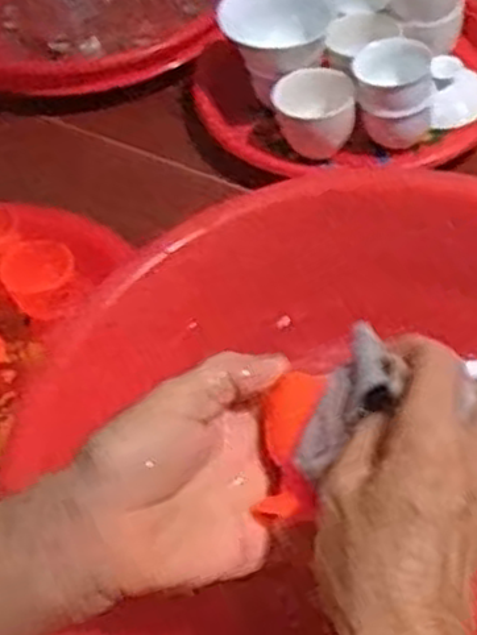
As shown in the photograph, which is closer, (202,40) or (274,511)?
(274,511)

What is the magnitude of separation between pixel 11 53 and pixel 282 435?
51.0 cm

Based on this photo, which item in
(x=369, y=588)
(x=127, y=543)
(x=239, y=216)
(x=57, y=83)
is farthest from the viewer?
(x=57, y=83)

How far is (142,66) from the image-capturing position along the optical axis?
72.9cm

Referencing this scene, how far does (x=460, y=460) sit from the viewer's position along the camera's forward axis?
31.4cm

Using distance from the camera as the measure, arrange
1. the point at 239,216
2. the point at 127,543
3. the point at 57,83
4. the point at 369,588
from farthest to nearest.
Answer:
1. the point at 57,83
2. the point at 239,216
3. the point at 127,543
4. the point at 369,588

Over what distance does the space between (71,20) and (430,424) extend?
56.0 cm

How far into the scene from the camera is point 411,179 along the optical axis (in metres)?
0.504

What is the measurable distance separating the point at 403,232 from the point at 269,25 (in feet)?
0.874

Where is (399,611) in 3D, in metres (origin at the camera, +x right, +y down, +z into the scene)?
(0.051, 0.093, 0.292)

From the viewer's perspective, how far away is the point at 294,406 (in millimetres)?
387

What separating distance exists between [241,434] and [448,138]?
35.4 centimetres

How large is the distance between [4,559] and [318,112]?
396 mm

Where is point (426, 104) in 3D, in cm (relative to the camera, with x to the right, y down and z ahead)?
(12.8, -14.6, 62.1)

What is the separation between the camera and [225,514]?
37.9cm

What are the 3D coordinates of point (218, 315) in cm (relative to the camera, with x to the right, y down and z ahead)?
(-1.1, -0.1, 53.7)

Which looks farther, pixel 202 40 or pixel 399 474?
pixel 202 40

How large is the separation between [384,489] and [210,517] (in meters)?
0.090

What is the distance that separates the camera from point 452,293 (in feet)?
1.729

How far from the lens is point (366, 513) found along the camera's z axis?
0.313m

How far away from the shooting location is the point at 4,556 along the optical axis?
354 mm

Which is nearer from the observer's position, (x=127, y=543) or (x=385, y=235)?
(x=127, y=543)

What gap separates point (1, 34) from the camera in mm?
784
